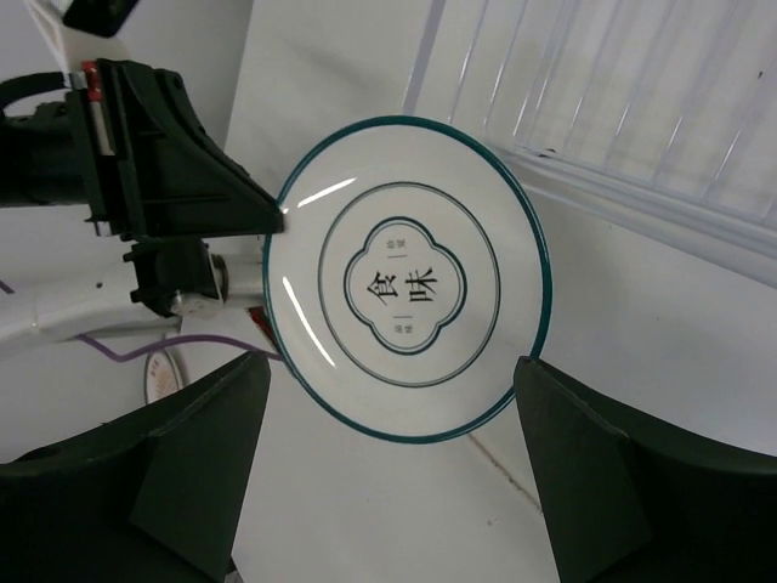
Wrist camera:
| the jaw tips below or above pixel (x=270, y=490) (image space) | above |
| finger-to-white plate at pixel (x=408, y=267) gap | 5.0 inches |
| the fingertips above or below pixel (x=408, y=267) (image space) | below |
